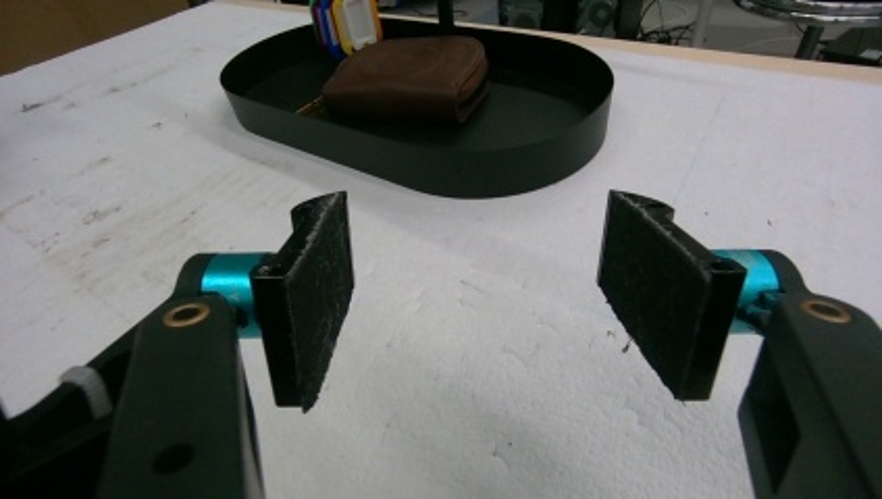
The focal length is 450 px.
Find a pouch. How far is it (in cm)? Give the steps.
Location: (412, 80)
Endpoints: (329, 79), (485, 79)
Size in pixels = 485 - 329 = 156 px
Actual size ≈ 10.9 cm
Distance = focal length × actual size / size in pixels = 450 × 10.9 / 156 = 31.4 cm
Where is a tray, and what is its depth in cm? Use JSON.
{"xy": [525, 161], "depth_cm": 22.5}
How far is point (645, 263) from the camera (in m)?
0.09
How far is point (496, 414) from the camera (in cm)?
15.3
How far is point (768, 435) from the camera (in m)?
0.07
